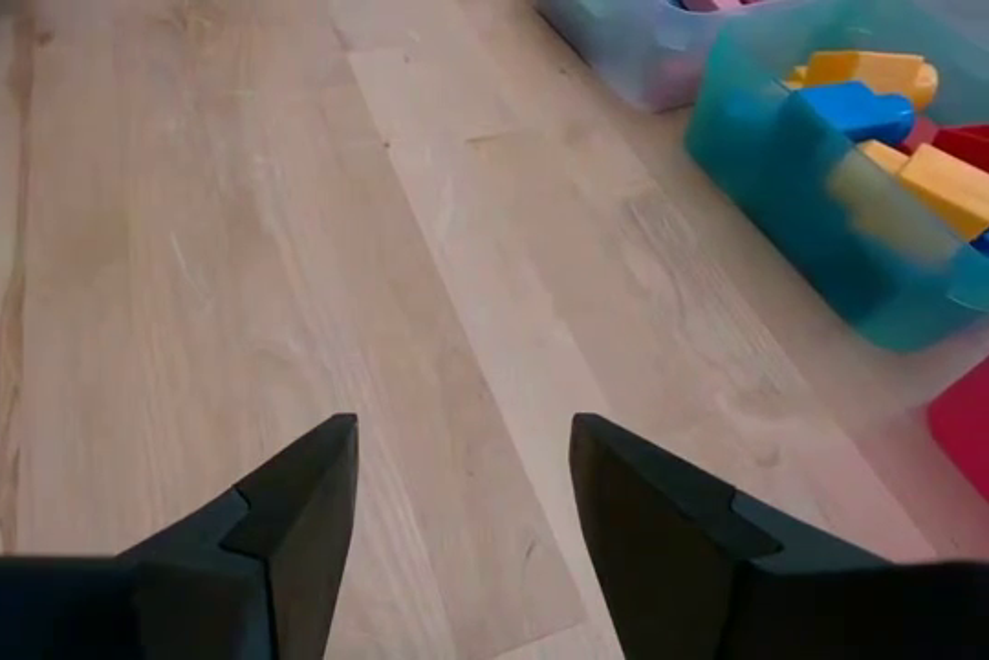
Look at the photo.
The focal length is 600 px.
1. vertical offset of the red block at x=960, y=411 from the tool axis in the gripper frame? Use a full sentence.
In the tool frame, the vertical correction needed to align with the red block at x=960, y=411 is 6cm down.
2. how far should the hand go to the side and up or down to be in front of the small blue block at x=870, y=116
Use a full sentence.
In the plane perpendicular to the gripper's axis, the tool must move to align with the small blue block at x=870, y=116 by 20cm to the right and 5cm up.
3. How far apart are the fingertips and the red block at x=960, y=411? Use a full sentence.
The Euclidean distance from the gripper fingertips to the red block at x=960, y=411 is 26cm.
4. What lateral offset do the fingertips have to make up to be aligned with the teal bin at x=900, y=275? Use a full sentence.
The left/right gap between the gripper fingers and the teal bin at x=900, y=275 measures 20cm to the right.
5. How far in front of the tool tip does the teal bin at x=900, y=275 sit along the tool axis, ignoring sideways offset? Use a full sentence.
Depth-wise, along the approach, the teal bin at x=900, y=275 lies in front of the fingers by 15cm.
